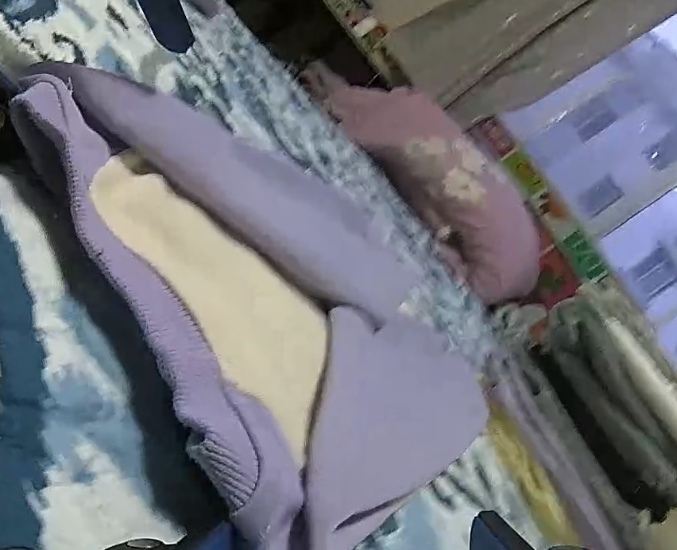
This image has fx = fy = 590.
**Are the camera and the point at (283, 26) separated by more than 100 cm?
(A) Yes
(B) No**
(A)

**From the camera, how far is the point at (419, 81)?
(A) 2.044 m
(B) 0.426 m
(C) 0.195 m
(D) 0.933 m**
(A)

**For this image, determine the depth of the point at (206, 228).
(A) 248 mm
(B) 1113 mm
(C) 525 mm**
(A)

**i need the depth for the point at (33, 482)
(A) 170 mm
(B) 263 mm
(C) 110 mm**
(C)

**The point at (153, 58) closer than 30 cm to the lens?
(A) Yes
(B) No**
(B)

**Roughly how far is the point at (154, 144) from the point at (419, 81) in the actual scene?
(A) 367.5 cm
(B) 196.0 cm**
(B)

